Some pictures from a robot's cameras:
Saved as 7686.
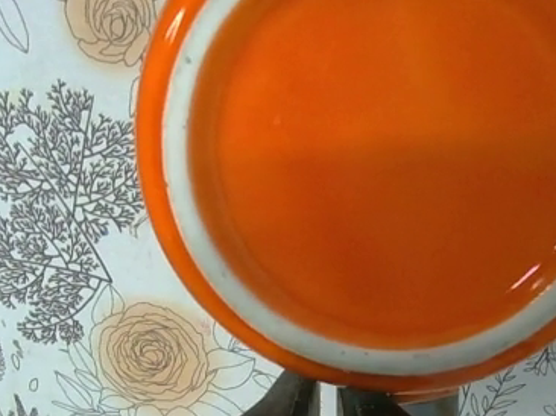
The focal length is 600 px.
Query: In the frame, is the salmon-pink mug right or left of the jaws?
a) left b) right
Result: b
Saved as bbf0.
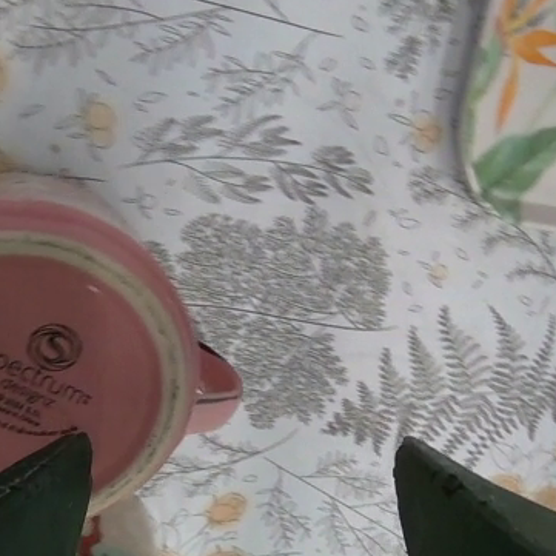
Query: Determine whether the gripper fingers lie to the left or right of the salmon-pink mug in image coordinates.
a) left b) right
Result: b
